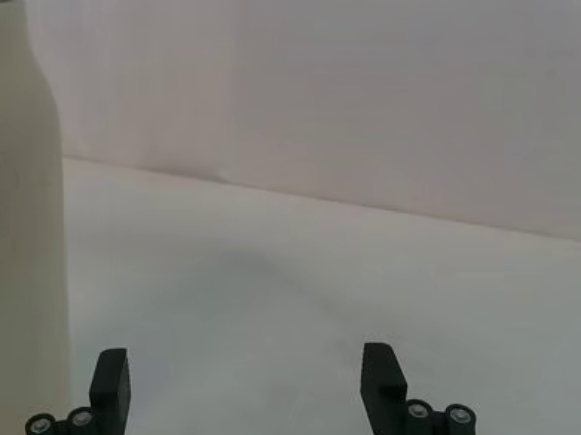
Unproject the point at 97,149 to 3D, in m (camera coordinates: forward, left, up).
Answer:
(0.577, 0.197, 0.070)

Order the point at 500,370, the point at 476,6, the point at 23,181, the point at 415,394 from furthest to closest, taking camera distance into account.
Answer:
the point at 476,6
the point at 500,370
the point at 415,394
the point at 23,181

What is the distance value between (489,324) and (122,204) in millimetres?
310

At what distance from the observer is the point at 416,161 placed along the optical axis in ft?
1.734

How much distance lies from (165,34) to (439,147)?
261 mm

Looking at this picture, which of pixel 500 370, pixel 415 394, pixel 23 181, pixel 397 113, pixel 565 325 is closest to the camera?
pixel 23 181

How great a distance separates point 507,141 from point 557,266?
108 mm

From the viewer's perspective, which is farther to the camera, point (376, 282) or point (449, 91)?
point (449, 91)

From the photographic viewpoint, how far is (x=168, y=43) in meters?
0.514

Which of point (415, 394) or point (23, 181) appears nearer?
point (23, 181)

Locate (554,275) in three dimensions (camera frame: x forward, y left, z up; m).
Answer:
(0.474, -0.200, -0.043)

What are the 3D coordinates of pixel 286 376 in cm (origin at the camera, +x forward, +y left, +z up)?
(33.6, 0.3, -8.9)

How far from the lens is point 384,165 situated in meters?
0.536

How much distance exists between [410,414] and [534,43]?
0.402m

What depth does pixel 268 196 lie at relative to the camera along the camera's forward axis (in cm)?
55.4

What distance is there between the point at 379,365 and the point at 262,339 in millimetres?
204

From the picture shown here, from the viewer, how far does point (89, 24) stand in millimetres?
517

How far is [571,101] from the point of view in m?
0.486

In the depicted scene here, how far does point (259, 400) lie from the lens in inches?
12.46

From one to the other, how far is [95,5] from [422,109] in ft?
1.005

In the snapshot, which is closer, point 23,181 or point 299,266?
point 23,181

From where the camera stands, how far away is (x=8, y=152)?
18.0cm

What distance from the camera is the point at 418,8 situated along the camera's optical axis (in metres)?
0.472
